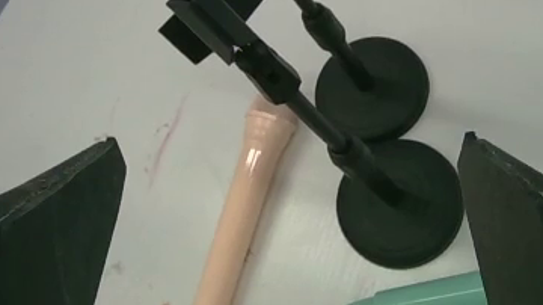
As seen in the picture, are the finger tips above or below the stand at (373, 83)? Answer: below
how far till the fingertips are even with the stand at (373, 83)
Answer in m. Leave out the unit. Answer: 0.267
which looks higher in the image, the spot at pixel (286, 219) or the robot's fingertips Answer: the robot's fingertips
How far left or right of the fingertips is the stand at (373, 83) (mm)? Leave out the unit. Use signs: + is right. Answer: 63
